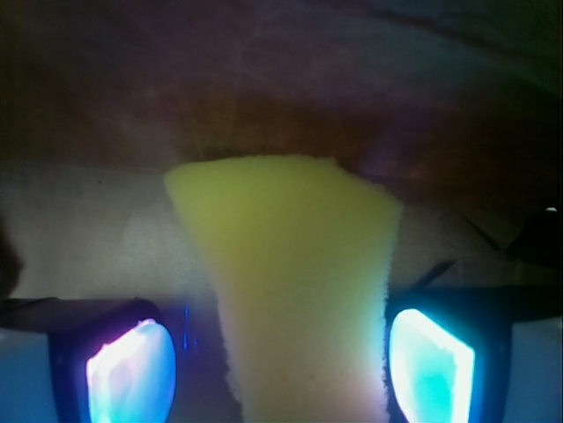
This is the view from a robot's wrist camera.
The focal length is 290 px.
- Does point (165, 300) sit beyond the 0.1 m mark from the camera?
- No.
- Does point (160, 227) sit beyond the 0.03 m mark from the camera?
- Yes.
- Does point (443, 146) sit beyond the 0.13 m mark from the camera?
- No.
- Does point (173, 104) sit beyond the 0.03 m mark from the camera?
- Yes.
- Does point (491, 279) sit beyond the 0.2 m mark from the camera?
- No.
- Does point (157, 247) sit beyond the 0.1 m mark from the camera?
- No.
